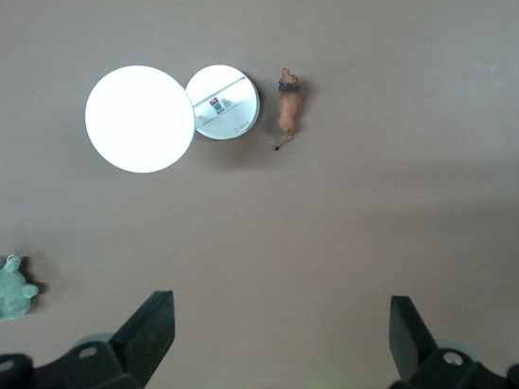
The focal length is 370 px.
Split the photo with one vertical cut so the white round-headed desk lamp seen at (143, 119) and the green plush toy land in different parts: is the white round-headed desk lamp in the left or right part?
Right.

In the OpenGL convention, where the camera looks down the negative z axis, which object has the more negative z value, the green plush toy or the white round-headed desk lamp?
The green plush toy.

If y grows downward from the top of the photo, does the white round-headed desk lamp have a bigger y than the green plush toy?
No.

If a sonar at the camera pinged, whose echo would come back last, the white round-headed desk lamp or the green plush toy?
The green plush toy.

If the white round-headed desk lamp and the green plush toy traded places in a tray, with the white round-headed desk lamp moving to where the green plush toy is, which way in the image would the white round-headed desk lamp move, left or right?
Left.

